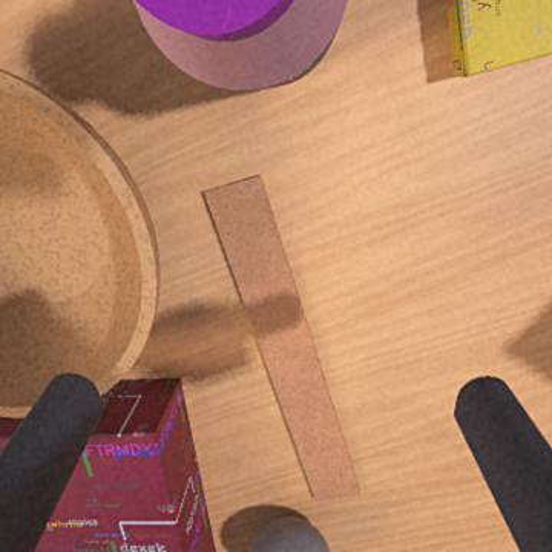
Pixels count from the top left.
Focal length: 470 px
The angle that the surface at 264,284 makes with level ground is 0 deg.
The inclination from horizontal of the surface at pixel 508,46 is 0 deg.
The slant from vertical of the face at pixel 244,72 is 26 deg.
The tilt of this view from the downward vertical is 23 deg.
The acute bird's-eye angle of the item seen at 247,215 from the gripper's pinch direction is 73 deg.
